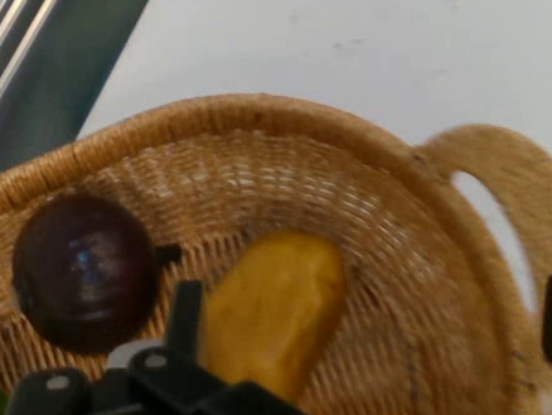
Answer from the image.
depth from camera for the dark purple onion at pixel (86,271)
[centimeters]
35.2 centimeters, roughly.
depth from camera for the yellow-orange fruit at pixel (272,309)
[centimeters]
34.2 centimeters, roughly.
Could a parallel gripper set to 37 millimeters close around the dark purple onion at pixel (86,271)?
no
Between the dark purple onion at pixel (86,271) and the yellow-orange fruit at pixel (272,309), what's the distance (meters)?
Approximately 0.087 meters.
